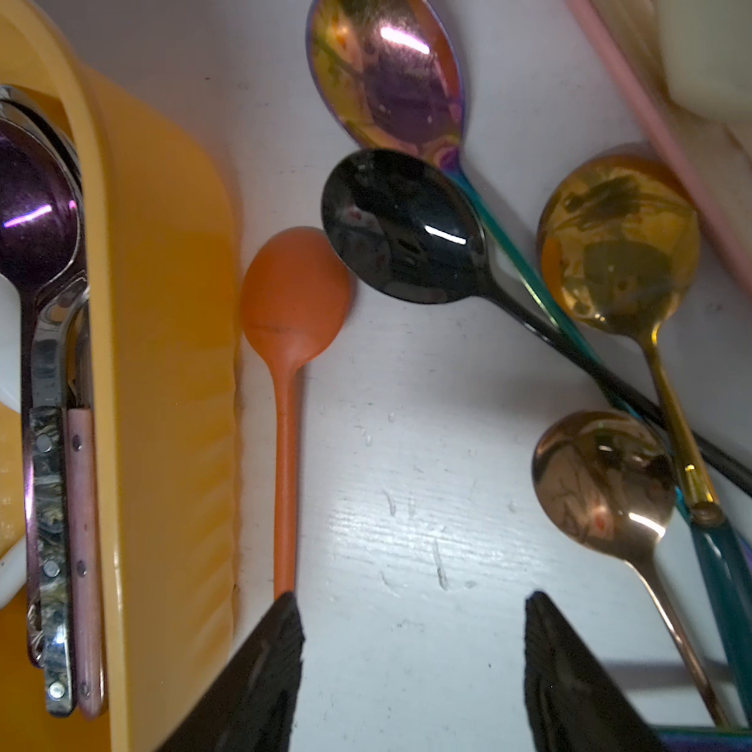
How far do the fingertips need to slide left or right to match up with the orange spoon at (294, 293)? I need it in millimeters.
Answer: Left 38 mm.
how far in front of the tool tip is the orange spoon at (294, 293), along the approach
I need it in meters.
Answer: ~0.073 m.
